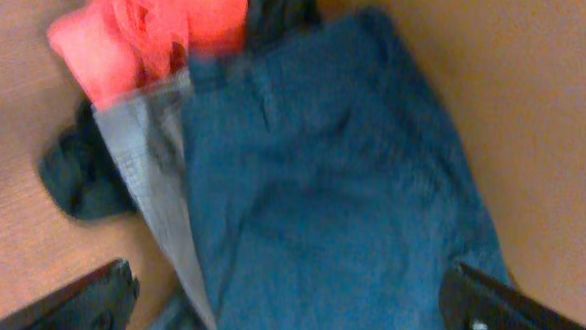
**Question:** What distance separates the point at 404,24 from the camera?
A: 0.325 metres B: 0.960 metres C: 0.559 metres
**Answer:** A: 0.325 metres

**Question:** In terms of distance from the camera, by what margin does the point at 90,93 exceed the point at 256,197?
A: 0.039 metres B: 0.063 metres
**Answer:** A: 0.039 metres

**Question:** how far away is the point at 306,135 from the camera in this shot
A: 0.233 metres B: 0.092 metres C: 0.146 metres
**Answer:** A: 0.233 metres

**Question:** Is the point at 493,184 or the point at 96,73 the nearer one?
A: the point at 96,73 B: the point at 493,184
**Answer:** A: the point at 96,73

**Question:** How far is it from the point at 404,24 over to the point at 96,73?
A: 0.279 metres B: 1.258 metres C: 0.593 metres D: 2.672 metres
**Answer:** A: 0.279 metres

**Question:** Now find how far the point at 493,184 is from the point at 306,135.
A: 0.394 metres B: 0.203 metres C: 0.764 metres D: 1.484 metres
**Answer:** B: 0.203 metres

